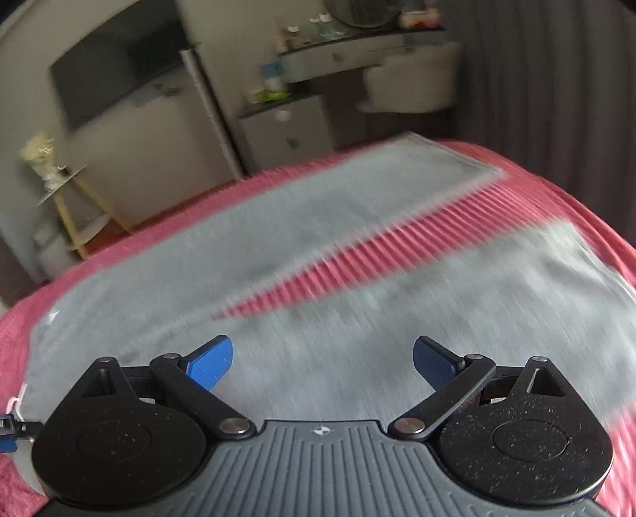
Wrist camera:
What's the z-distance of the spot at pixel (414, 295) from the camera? approx. 27.2 centimetres
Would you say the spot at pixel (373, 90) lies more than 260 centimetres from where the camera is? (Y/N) N
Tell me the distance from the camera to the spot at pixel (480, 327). approx. 23.0 centimetres
